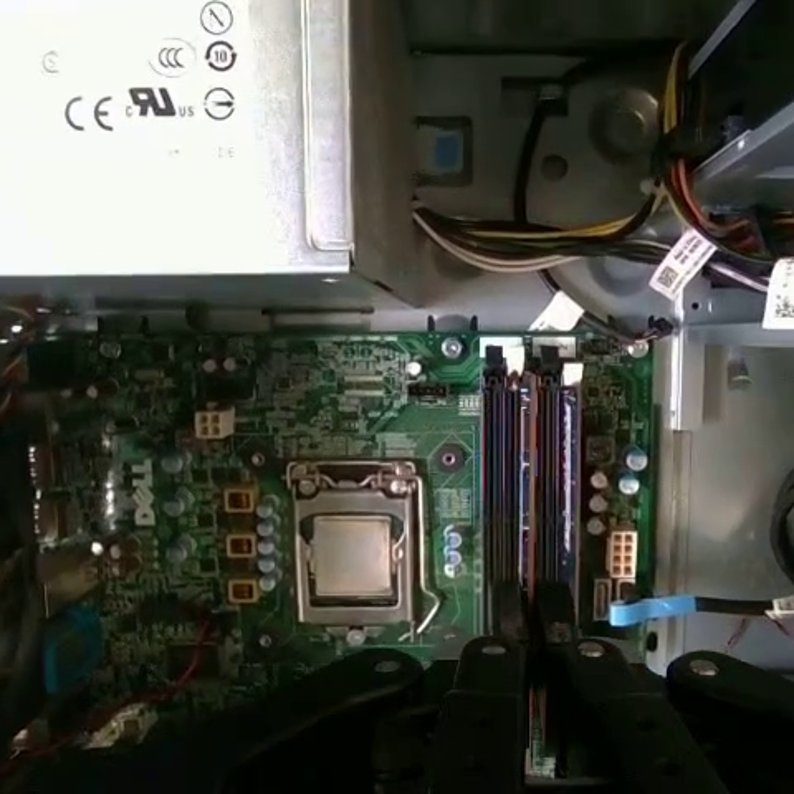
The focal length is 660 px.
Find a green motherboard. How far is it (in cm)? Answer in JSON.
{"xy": [272, 488], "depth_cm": 25.7}
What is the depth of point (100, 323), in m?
0.255
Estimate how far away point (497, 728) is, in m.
0.086
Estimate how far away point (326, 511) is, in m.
0.255
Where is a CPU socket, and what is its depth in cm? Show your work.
Pixel: (361, 520)
Endpoints: (354, 462), (359, 626)
Apparent size = √((359 - 354)² + (626 - 462)²) = 164 px
Actual size ≈ 6.6 cm
Depth = focal length · actual size / apparent size = 660 · 6.6 / 164 = 26.6 cm
